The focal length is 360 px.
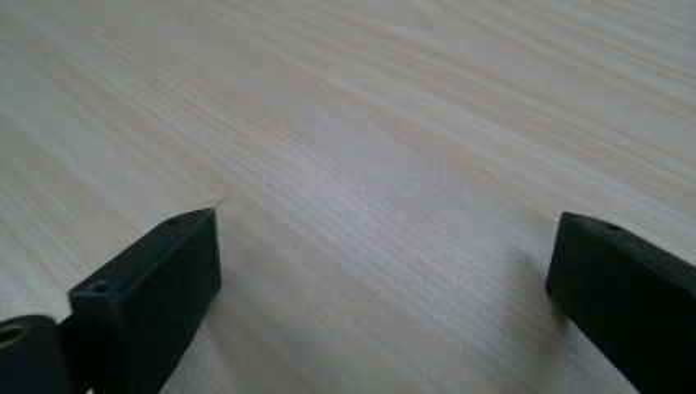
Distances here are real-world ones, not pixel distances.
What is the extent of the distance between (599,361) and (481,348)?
2.9 cm

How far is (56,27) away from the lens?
0.487ft

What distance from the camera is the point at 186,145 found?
12.0 centimetres

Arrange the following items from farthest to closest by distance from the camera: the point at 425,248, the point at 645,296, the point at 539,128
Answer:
1. the point at 539,128
2. the point at 425,248
3. the point at 645,296

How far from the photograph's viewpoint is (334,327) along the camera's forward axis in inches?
3.66

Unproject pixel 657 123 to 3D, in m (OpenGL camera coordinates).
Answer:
(0.108, 0.026, -0.124)

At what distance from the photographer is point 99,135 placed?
0.12 meters

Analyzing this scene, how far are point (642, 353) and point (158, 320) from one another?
3.31 inches

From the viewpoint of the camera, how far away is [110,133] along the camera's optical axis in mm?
122

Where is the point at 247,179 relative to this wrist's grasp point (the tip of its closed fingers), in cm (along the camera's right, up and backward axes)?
(-4.1, 1.2, -0.1)

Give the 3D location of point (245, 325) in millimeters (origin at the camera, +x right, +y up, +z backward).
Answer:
(-27, -34, -93)

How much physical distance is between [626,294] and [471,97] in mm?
85

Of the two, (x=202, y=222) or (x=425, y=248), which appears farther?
(x=425, y=248)

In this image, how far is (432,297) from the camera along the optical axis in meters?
0.10

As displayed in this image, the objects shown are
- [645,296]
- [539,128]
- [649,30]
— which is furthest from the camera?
[649,30]

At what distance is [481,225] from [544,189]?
2.5cm

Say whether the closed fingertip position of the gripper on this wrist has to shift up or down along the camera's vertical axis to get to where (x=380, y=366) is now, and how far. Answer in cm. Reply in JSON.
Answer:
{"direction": "down", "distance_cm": 3.6}

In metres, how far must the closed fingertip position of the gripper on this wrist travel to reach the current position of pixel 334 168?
0.02

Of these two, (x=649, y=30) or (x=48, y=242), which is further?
(x=649, y=30)

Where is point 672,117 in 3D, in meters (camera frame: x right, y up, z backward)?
(0.115, 0.028, -0.125)

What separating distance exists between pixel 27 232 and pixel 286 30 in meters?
0.11

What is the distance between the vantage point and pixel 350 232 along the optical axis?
0.10 m

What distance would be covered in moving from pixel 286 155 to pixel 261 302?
0.05 meters

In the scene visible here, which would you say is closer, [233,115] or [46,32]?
[233,115]

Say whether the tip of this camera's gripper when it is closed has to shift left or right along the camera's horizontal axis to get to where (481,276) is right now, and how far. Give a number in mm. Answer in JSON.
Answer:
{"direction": "right", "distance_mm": 29}

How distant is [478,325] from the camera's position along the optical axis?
0.09 m

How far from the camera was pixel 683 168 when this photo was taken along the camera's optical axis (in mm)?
115
